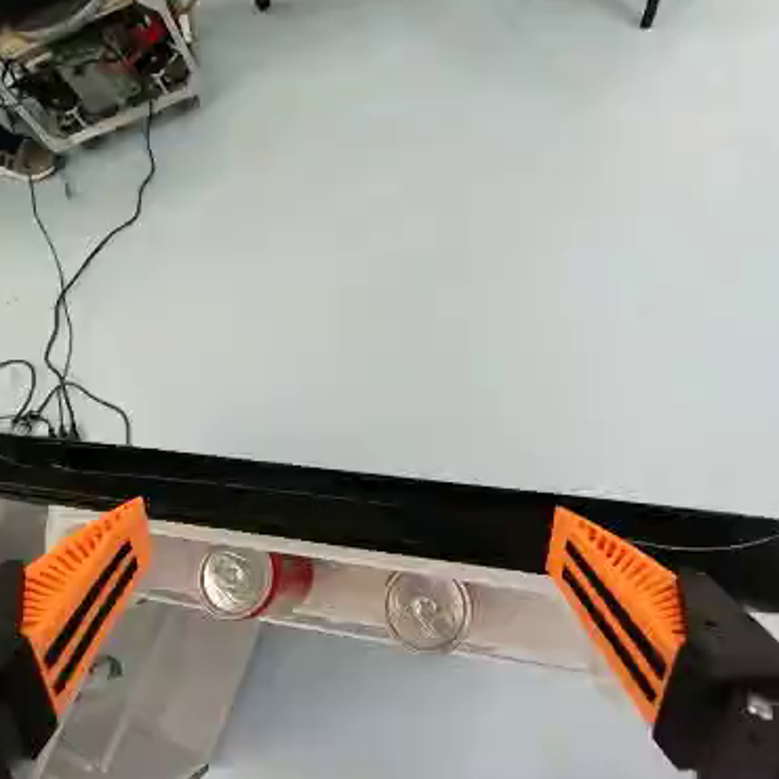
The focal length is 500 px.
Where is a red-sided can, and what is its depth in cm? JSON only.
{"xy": [243, 584], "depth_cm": 32.6}
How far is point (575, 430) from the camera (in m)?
1.036
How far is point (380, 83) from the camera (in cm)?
143.8
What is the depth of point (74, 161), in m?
1.553
